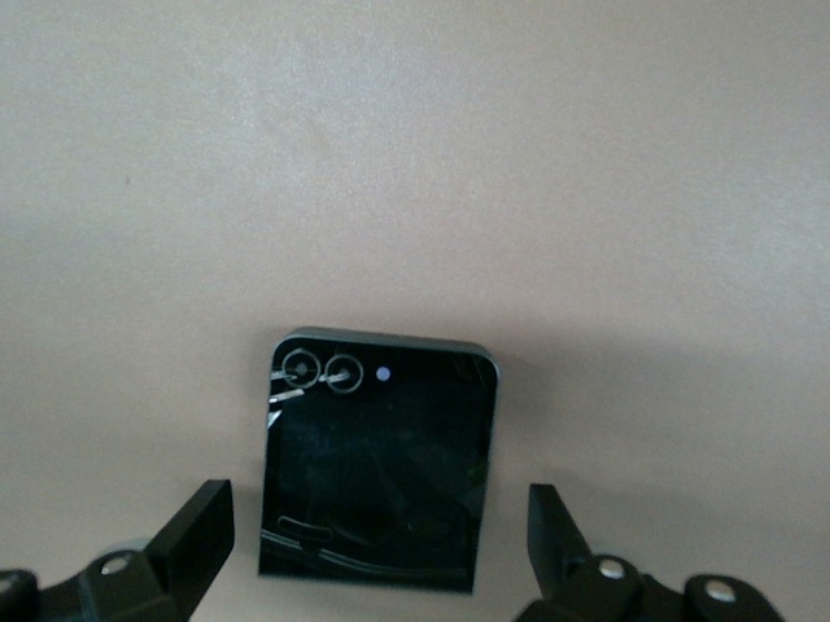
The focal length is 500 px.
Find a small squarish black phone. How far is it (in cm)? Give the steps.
Position in the image: (381, 417)
Edge pixels: (367, 582), (387, 336)
Apparent size = sqrt((387 - 367)^2 + (582 - 336)^2) = 247 px
Actual size: about 8.0 cm
Distance from the camera = focal length * actual size / apparent size = 500 * 8.0 / 247 = 16.2 cm
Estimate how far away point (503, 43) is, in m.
0.157
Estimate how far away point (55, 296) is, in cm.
16.7
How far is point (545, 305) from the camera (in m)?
0.168
